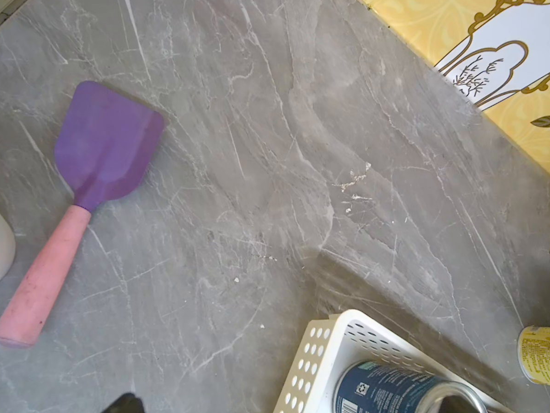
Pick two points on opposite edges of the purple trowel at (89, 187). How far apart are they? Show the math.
True size ~ 19.9 cm
Edges: (31, 345), (123, 97)
Apparent size = sqrt((123 - 31)**2 + (345 - 97)**2) = 265 px
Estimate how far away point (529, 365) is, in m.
0.43
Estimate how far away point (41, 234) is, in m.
0.25
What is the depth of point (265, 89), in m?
0.36
